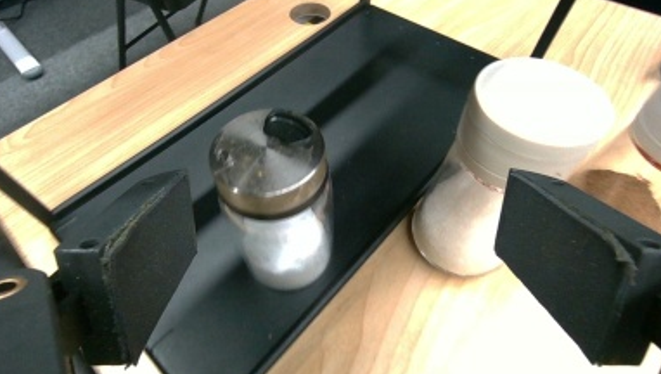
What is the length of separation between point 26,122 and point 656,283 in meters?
1.758

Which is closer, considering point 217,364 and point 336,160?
point 217,364

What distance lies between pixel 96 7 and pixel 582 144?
2.307 m

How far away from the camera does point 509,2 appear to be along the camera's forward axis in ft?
1.595

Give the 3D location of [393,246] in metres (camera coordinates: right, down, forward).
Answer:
(0.047, 0.044, 0.280)

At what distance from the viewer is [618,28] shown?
46.2 cm

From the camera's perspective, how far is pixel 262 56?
424 mm

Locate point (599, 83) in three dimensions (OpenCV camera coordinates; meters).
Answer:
(0.282, -0.108, 0.403)

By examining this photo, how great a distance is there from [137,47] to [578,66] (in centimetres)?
162.2

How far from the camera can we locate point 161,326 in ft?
0.780

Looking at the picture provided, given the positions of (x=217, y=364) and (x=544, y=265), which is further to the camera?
(x=217, y=364)

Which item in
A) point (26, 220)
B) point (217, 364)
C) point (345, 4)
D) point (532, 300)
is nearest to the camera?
point (217, 364)

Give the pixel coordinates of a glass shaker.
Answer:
(279, 201)

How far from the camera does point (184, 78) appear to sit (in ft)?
1.299

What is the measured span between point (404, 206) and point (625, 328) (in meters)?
0.220

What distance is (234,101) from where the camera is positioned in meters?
0.360

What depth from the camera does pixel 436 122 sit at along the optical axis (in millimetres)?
345

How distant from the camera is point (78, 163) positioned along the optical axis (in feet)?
1.050
